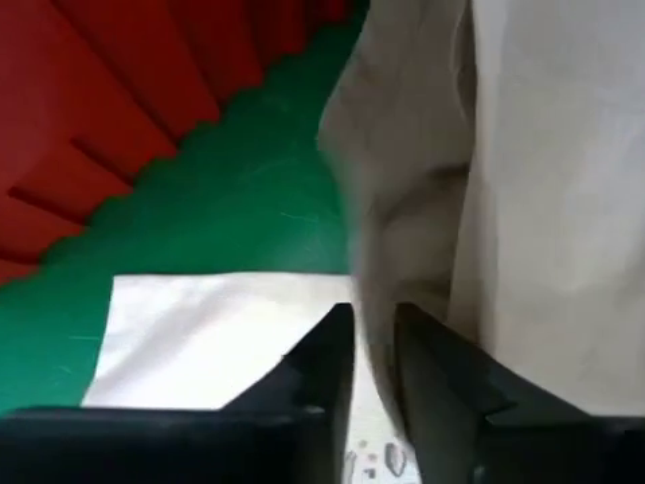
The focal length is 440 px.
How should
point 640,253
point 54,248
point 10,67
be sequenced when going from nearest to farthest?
point 10,67 → point 640,253 → point 54,248

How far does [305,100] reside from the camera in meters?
0.249

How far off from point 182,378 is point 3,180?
4.64 inches

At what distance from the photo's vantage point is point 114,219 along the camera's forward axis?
23.6 cm

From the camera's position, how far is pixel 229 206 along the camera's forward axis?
0.238 metres

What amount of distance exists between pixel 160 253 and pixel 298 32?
14.2 cm

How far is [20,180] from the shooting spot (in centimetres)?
16.5

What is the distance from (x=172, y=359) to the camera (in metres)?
0.218

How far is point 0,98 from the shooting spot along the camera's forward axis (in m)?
0.127

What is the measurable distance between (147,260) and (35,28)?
133 millimetres

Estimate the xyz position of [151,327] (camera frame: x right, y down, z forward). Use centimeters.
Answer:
(-8.8, 4.4, 22.2)

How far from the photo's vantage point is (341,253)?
0.745 feet

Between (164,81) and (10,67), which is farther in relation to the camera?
(164,81)

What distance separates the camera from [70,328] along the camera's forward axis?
225 millimetres

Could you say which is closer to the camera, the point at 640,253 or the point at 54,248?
the point at 640,253

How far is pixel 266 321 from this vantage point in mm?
221

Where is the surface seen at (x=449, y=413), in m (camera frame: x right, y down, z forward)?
(0.020, 0.027, 0.067)

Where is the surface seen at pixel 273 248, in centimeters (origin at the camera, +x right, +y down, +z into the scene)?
(-2.6, 0.3, 23.1)

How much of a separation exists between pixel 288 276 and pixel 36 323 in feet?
0.443

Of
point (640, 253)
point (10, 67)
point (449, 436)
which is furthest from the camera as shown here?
point (640, 253)

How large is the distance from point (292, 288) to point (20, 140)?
130 millimetres

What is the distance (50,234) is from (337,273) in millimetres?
144

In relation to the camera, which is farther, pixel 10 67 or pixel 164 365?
pixel 164 365
